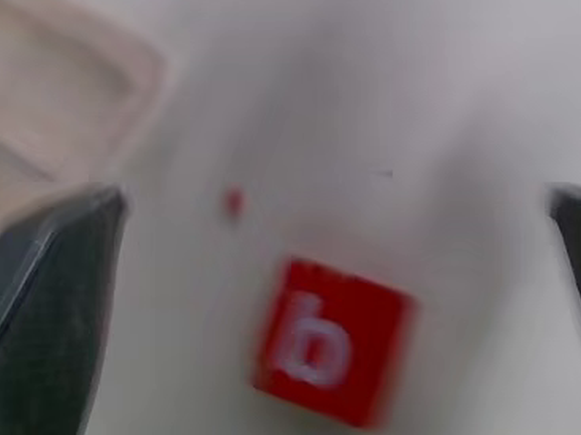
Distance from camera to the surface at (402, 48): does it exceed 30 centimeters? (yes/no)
No.
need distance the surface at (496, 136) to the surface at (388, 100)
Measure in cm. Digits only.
2.9
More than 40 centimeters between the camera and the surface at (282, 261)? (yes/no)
No.
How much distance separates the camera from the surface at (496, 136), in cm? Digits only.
15.8
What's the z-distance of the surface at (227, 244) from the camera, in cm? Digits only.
15.4
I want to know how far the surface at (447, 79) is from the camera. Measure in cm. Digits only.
16.3
